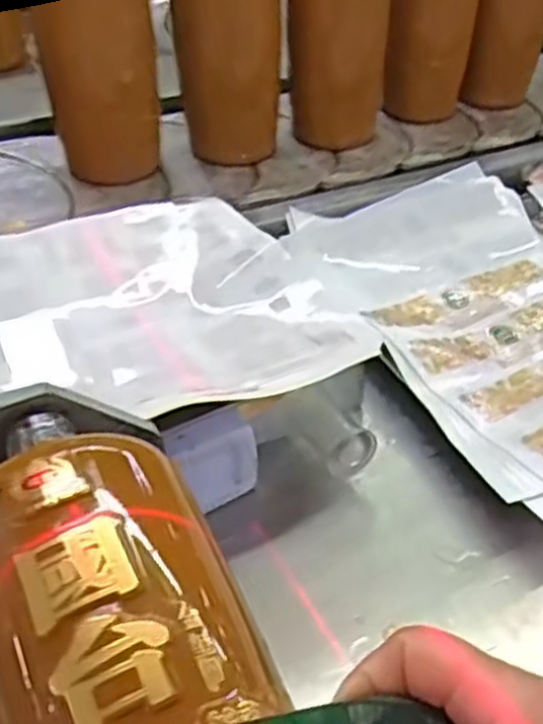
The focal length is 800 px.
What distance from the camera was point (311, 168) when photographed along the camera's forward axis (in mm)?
688

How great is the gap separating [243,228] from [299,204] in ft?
0.369

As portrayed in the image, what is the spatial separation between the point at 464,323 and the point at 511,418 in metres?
0.104

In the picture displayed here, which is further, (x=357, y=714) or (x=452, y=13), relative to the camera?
(x=452, y=13)

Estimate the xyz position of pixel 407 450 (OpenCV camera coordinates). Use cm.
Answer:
(8.3, 5.3, 47.7)

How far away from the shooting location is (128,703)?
221 mm

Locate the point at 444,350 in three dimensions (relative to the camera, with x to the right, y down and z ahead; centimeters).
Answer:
(11.1, -0.7, 50.8)

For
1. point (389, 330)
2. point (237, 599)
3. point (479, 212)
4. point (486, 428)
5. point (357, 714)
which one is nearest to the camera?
point (357, 714)

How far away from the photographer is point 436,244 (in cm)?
61.4

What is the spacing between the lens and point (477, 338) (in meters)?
0.529

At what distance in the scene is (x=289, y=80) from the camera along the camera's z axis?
698mm

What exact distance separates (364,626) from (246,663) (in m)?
0.130

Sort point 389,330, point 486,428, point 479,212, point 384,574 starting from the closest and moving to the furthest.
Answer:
point 384,574 → point 486,428 → point 389,330 → point 479,212

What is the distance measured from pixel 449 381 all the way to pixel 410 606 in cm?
15.2

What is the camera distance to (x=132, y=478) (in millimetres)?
291

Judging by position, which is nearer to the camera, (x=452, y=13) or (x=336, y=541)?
(x=336, y=541)

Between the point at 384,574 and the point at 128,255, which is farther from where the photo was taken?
the point at 128,255

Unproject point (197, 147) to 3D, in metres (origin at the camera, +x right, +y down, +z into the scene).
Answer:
(-0.060, -0.178, 0.696)

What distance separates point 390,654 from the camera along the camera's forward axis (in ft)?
0.755

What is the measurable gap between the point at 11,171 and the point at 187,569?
1.655ft

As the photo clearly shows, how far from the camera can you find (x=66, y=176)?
677 millimetres

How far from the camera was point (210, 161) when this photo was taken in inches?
27.36

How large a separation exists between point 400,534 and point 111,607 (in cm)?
22.1
